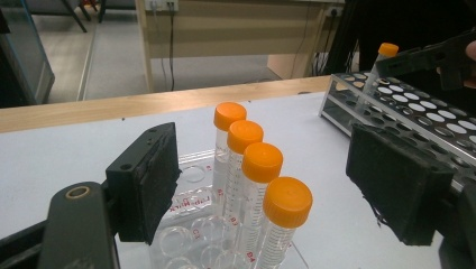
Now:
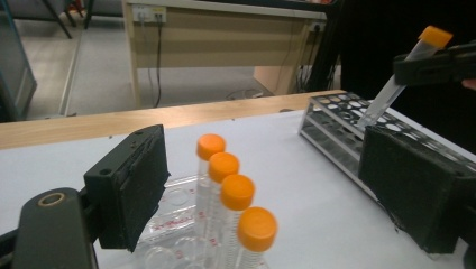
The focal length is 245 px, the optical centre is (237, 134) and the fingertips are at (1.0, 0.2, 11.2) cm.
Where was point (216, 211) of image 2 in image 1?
[236, 187]
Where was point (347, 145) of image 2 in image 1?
[374, 124]
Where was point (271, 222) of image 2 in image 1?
[304, 193]
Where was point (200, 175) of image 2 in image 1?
[218, 149]
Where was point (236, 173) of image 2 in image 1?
[259, 141]
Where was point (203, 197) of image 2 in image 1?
[221, 174]
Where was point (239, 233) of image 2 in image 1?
[266, 208]
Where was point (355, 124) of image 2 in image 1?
[385, 102]
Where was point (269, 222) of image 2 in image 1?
[303, 193]
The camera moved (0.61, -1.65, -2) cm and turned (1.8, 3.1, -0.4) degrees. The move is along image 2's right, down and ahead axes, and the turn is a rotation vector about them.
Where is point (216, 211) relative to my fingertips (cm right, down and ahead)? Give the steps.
Match in image 1: (236, 187)
Lens distortion: small
Corrected for the turn = (236, 187) rotated by (-1.8, -3.1, 0.4) degrees = (222, 195)
Disparity in y = 195 - 211 = -16 px
Pixels from centre = 195 - 134 = 61 px
Depth = (focal length × move down - pixels from centre × move ahead) / disparity = (245 × (-1.65) - 61 × (-2)) / (-16) = (-404.25 - (-122)) / (-16) = -282.25 / (-16) = 17.6 cm
Right of the camera = (x - centre x) × depth / focal length = (216 - 237) × 17.6 / 245 = -1.5 cm
Down from the camera = (y - centre y) × depth / focal length = (211 - 134) × 17.6 / 245 = 5.5 cm
Offset = (right, down, depth) - fingertips = (-1.5, 5.5, 17.6) - (1.0, 0.2, 11.2) = (-2.5, 5.3, 6.4) cm
If I closed now, would that point be between the fingertips? no
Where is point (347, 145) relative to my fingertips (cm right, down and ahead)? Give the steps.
Match in image 1: (374, 124)
Lens distortion: small
Corrected for the turn = (374, 124) rotated by (-1.8, -3.1, 0.4) degrees = (357, 133)
Disparity in y = 133 - 145 = -12 px
Pixels from centre = 133 - 134 = -1 px
Depth = (focal length × move down - pixels from centre × move ahead) / disparity = (245 × (-1.65) - (-1) × (-2)) / (-12) = (-404.25 - 2) / (-12) = -406.25 / (-12) = 33.9 cm
Right of the camera = (x - centre x) × depth / focal length = (347 - 237) × 33.9 / 245 = 15.2 cm
Down from the camera = (y - centre y) × depth / focal length = (145 - 134) × 33.9 / 245 = 1.5 cm
Offset = (right, down, depth) - fingertips = (15.2, 1.5, 33.9) - (1.0, 0.2, 11.2) = (14.2, 1.3, 22.7) cm
If I closed now, would that point be between the fingertips? no
